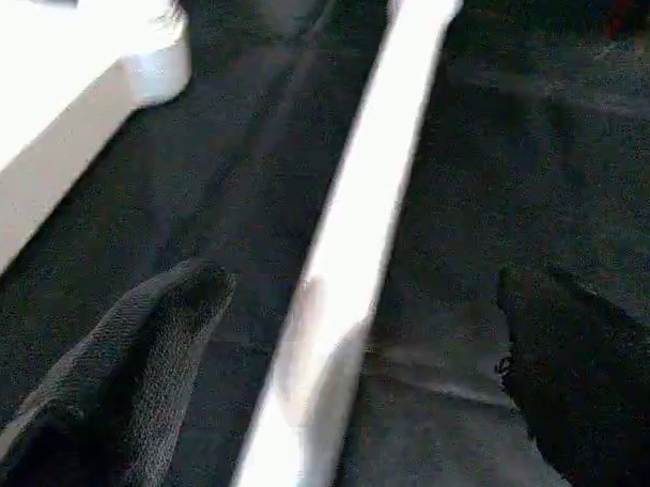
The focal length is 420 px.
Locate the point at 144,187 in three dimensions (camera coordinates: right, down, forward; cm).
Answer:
(-10.4, -3.3, 24.6)

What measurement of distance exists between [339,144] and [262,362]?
16.0 cm

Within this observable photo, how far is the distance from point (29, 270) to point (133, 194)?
6.4 cm

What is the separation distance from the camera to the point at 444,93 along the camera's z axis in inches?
13.14

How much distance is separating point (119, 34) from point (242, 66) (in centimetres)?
10.4

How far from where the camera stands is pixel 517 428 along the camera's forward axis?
17.0 centimetres

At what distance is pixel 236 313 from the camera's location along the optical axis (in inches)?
7.86

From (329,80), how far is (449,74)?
0.102m

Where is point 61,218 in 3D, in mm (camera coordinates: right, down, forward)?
(-140, -13, 227)

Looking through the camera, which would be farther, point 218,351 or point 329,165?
point 329,165

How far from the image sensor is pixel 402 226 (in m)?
0.239

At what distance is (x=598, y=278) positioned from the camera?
22.1cm

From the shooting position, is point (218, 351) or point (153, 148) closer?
point (218, 351)

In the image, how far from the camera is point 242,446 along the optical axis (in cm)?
16.3

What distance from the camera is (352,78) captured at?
34.2 cm

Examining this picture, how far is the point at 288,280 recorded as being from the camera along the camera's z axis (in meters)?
0.214
